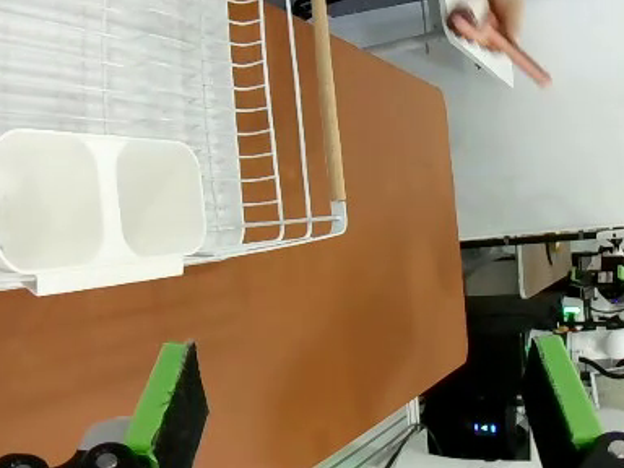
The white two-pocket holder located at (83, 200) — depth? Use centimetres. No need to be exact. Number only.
34
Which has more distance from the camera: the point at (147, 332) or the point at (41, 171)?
point at (147, 332)
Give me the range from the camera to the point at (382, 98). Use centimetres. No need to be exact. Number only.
98
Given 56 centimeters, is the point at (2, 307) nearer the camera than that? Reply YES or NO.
YES.
